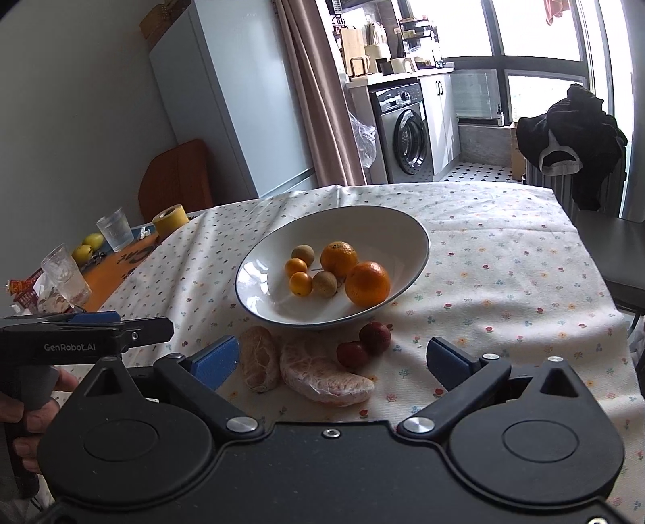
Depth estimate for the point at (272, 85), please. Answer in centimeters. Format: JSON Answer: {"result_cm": 102.3}
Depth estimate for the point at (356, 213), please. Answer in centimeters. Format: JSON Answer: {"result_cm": 37.9}
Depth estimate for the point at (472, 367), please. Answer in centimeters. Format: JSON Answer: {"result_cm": 8.9}
